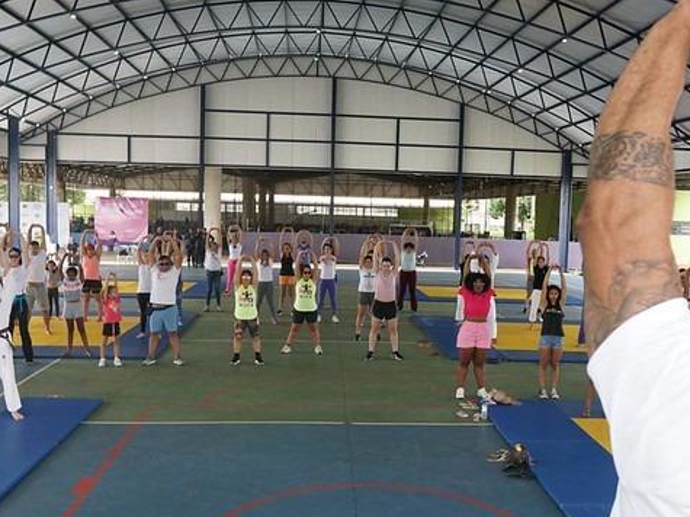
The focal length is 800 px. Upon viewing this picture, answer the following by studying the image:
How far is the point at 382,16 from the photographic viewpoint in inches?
1070

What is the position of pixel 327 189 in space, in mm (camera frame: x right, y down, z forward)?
(-845, -3467, 40859)

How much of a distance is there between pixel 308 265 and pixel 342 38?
17.6 meters

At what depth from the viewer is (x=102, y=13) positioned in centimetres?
2469

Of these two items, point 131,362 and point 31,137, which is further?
point 31,137

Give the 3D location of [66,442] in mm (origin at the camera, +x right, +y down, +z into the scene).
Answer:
(-2997, 1988, 8745)

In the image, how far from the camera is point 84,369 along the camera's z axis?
12539mm

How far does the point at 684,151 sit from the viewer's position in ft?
94.1

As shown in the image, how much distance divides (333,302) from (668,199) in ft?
52.8

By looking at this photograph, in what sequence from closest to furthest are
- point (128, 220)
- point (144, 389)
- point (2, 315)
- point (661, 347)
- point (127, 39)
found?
point (661, 347) < point (2, 315) < point (144, 389) < point (127, 39) < point (128, 220)

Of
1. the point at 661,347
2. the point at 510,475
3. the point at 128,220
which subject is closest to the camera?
the point at 661,347

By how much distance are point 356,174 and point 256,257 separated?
23010 millimetres

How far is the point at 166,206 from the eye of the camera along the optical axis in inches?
1775

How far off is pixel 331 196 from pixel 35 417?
2465 centimetres

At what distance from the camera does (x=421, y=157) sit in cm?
3416

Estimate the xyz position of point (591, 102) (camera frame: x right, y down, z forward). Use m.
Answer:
(8.90, -5.62, 28.54)

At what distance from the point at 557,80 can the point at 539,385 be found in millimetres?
17951

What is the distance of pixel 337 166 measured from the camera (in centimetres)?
3381

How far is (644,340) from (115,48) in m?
27.7

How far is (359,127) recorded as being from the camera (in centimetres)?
3400

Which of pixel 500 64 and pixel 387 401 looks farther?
pixel 500 64

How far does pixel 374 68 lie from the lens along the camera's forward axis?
33619 mm

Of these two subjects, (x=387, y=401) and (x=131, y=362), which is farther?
(x=131, y=362)
